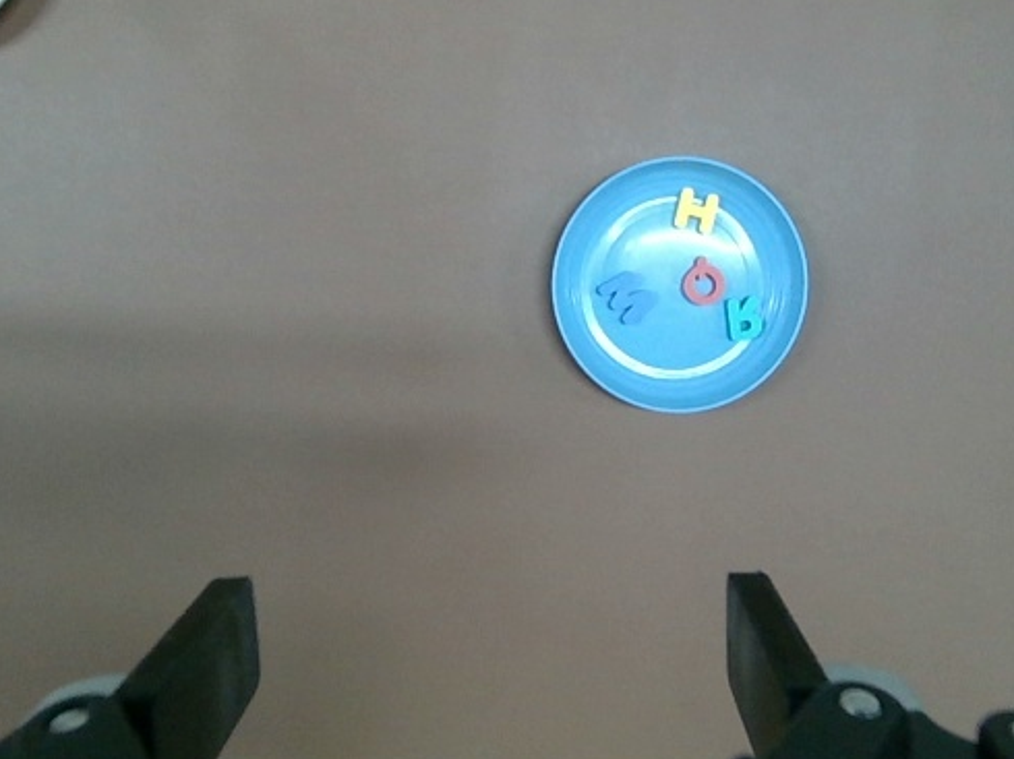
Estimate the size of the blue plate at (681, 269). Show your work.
Real size ~ 19.7 cm
Edge pixels: (680, 158), (680, 412)
Size in pixels = 412 - 158 = 254 px
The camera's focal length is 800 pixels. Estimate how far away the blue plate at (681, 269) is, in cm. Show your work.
Distance from the camera = focal length * real size / size in pixels = 800 * 19.7 / 254 = 62.0 cm
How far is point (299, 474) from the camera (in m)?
0.652
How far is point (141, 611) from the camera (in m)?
0.660
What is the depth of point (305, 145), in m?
0.634
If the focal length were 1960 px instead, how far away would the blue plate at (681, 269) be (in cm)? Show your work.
Distance from the camera = focal length * real size / size in pixels = 1960 * 19.7 / 254 = 152.0 cm
